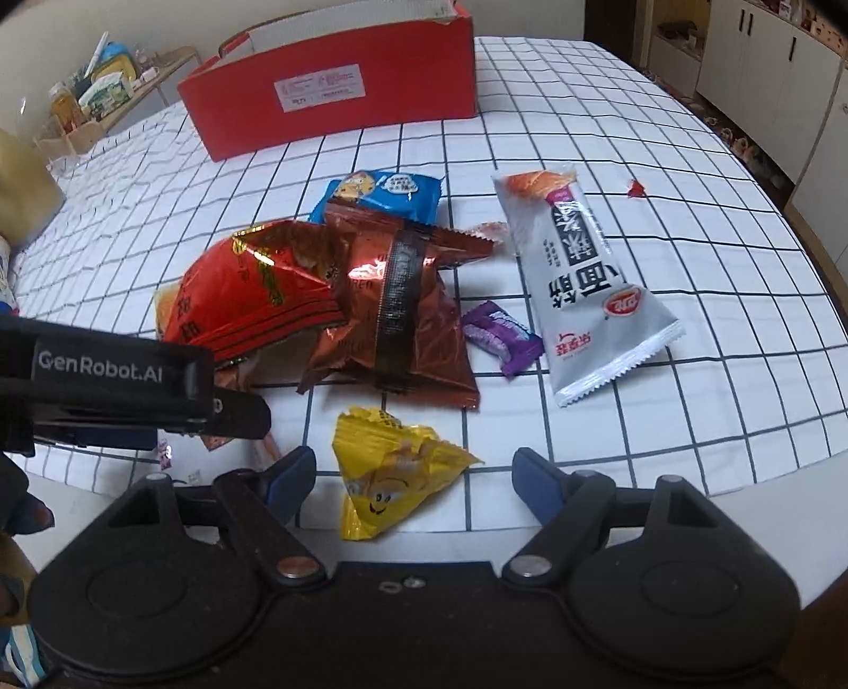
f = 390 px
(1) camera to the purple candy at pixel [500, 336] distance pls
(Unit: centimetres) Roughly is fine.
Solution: about 18 centimetres
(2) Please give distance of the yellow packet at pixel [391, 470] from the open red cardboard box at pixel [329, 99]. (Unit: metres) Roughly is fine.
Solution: about 0.32 metres
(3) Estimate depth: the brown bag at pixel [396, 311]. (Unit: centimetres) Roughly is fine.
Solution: about 15 centimetres
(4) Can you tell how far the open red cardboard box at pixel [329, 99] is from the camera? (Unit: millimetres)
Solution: about 289 millimetres
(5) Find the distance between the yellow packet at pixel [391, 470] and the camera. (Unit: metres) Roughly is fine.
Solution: about 0.12 metres
